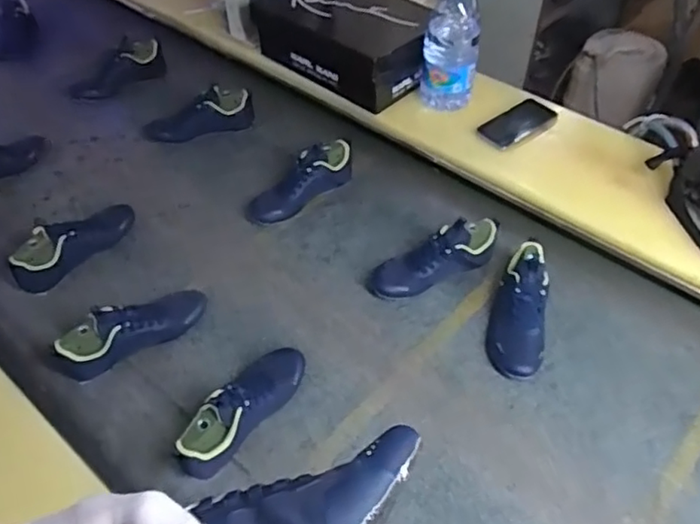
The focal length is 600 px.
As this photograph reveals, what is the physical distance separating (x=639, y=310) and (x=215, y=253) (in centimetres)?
69.5

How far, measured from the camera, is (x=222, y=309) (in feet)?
3.12

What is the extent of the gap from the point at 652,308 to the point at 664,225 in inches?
5.76

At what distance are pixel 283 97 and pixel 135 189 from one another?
35.6cm

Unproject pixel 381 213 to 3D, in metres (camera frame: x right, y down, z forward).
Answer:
(0.058, -0.088, 1.087)

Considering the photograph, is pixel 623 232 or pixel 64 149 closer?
pixel 623 232

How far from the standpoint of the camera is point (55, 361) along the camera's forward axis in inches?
35.09

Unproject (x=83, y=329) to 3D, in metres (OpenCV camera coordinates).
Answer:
(-0.370, 0.094, 0.833)

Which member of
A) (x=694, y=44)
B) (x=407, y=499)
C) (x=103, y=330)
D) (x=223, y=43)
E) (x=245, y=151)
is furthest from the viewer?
(x=694, y=44)

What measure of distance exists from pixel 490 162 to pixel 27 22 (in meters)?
1.18

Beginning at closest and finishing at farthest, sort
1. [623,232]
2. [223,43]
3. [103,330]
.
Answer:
[103,330] < [623,232] < [223,43]

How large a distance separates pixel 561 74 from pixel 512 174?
55.38 inches

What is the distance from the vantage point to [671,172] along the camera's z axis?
104.4 centimetres

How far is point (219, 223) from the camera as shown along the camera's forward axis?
105.8 cm

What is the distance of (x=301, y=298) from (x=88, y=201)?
0.48 m

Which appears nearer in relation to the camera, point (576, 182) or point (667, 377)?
point (667, 377)

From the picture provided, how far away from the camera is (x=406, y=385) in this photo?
0.87 metres

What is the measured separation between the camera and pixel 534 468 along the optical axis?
2.544ft

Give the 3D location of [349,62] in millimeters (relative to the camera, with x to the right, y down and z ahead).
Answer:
(-1, -408, 1241)

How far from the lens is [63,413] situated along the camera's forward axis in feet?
2.82

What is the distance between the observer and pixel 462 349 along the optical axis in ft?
2.92

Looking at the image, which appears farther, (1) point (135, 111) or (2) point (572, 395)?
(1) point (135, 111)

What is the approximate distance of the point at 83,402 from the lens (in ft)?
2.83
